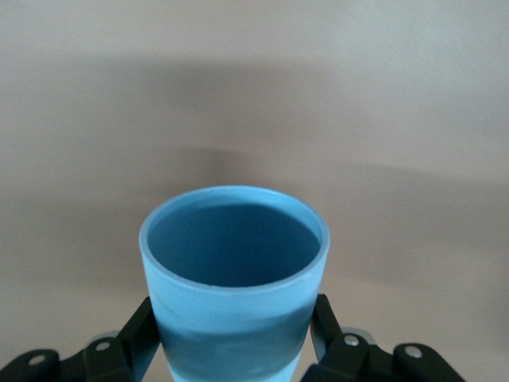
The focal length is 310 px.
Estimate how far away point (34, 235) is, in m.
0.327
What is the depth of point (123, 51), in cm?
23.6
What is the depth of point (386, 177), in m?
0.250
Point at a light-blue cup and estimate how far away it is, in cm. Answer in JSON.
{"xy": [234, 255], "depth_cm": 17.5}
